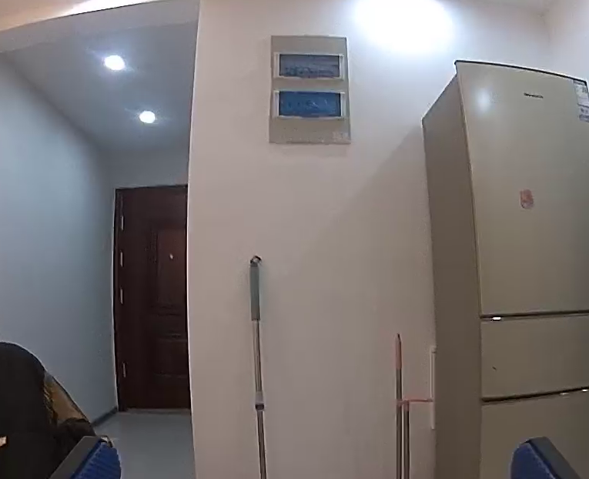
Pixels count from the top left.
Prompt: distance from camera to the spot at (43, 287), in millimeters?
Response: Approximately 2874 mm.

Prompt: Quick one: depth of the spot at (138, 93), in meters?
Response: That's 3.075 m.

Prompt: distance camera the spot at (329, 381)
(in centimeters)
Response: 168.8 cm from the camera.

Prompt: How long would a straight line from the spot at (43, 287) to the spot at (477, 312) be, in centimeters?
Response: Approximately 273.6 cm.

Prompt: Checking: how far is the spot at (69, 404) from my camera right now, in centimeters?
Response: Roughly 132.4 cm from the viewpoint.

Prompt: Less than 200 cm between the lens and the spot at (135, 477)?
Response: No.

